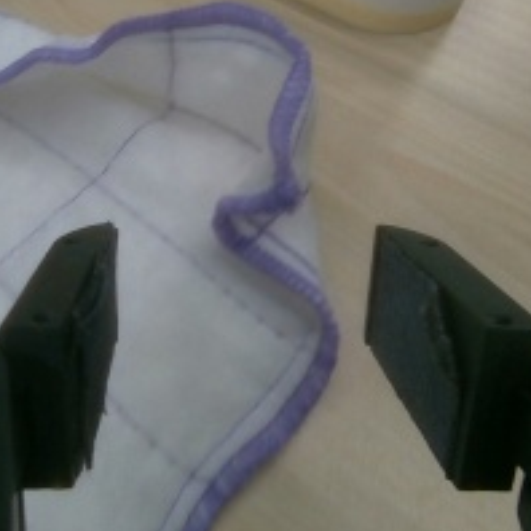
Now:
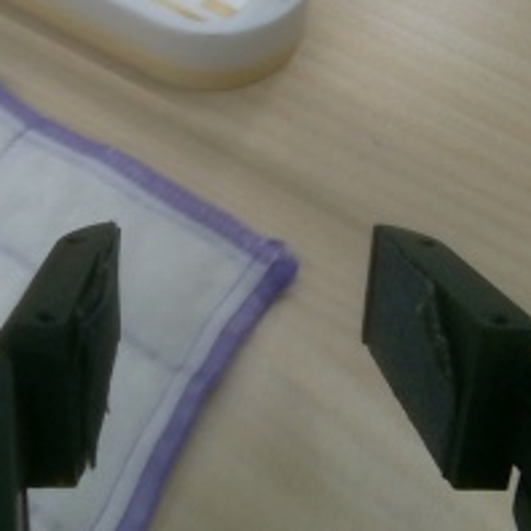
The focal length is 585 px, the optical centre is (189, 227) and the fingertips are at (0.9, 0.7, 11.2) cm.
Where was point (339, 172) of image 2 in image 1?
[508, 101]
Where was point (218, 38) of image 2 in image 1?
out of view
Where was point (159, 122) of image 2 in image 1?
[351, 55]
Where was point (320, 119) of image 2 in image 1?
[487, 60]
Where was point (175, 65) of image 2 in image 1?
[369, 8]
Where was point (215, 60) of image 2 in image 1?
[407, 4]
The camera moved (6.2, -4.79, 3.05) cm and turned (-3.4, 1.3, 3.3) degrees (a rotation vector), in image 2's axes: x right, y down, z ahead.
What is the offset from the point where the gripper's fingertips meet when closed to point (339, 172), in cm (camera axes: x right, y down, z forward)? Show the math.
Same point in image 1: (508, 101)
Lens distortion: small
Corrected for the turn = (508, 101) rotated by (3.4, -1.3, -3.3) degrees = (487, 48)
Shift in x = 487 - 339 = 148 px
Pixels from centre = 487 - 189 = 298 px
Depth = (focal length * move right - pixels from centre * move ahead) / shift = (585 * 6.2 - 298 * 3.05) / 148 = (3627 - 908.9) / 148 = 2718.1 / 148 = 18.4 cm
Right of the camera = (x - centre x) * depth / focal length = (339 - 189) * 18.4 / 585 = 4.7 cm
Down from the camera = (y - centre y) * depth / focal length = (172 - 227) * 18.4 / 585 = -1.7 cm
From the fingertips = (right, down, depth) - fingertips = (4.7, -1.7, 18.4) - (0.9, 0.7, 11.2) = (3.8, -2.4, 7.2) cm
Between the fingers? no
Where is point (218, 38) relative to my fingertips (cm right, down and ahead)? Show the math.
Same point in image 1: out of view, so can't triangulate
Estimated depth ≈ 17.4 cm
Right of the camera = (x - centre x) * depth / focal length = (218 - 189) * 17.4 / 585 = 0.9 cm
Down from the camera = (y - centre y) * depth / focal length = (38 - 227) * 17.4 / 585 = -5.6 cm
From the fingertips = (right, down, depth) - fingertips = (0.9, -5.6, 17.4) - (0.9, 0.7, 11.2) = (0.0, -6.3, 6.2) cm
Between the fingers? no
